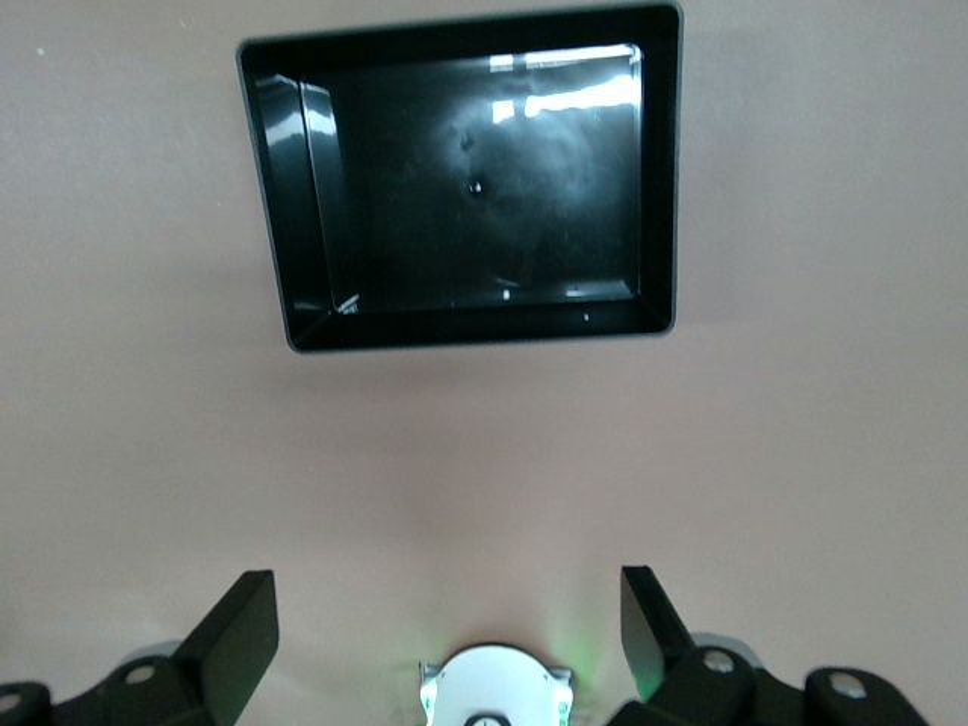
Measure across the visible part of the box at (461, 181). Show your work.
Actual size ≈ 32.8 cm
Opposite edges: (261, 196), (675, 167)
Size in pixels = √((675 - 261)² + (196 - 167)²) = 415 px
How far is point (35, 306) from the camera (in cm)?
60.9
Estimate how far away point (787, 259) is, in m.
0.543
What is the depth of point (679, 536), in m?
0.646
